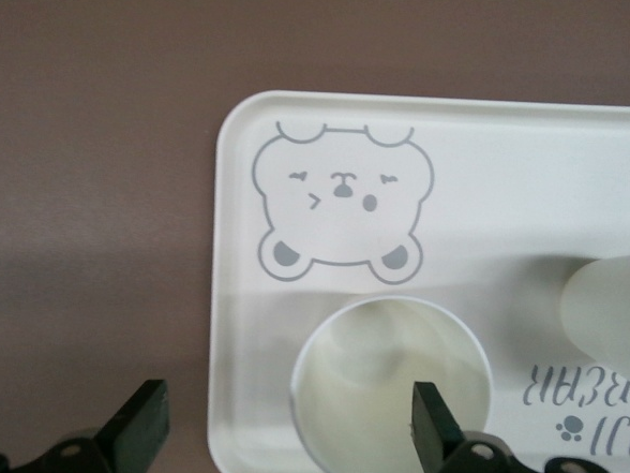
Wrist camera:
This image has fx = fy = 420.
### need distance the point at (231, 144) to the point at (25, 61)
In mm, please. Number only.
130

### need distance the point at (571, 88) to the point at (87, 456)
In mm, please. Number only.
290

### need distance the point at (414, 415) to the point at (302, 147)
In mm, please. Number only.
153

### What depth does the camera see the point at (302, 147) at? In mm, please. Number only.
238

